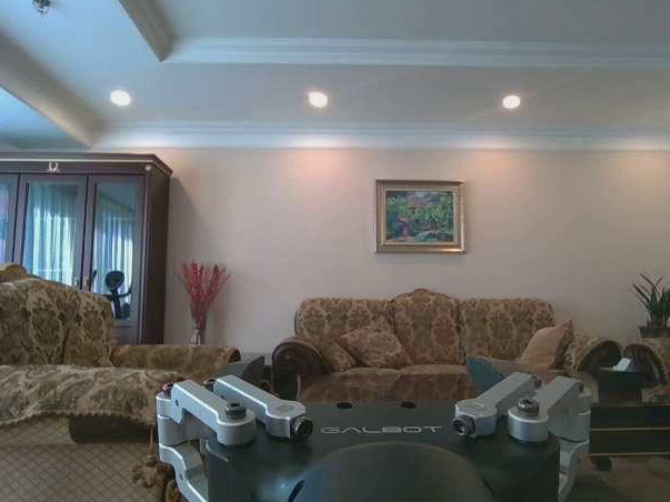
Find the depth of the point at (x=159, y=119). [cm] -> 361.5 centimetres
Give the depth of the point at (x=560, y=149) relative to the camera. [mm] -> 3743 millimetres
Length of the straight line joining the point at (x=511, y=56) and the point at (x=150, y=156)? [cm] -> 257.8 centimetres
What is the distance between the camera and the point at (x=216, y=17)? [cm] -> 255.2 centimetres
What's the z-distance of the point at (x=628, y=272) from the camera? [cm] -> 358.7 centimetres
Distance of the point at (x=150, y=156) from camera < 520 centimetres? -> yes
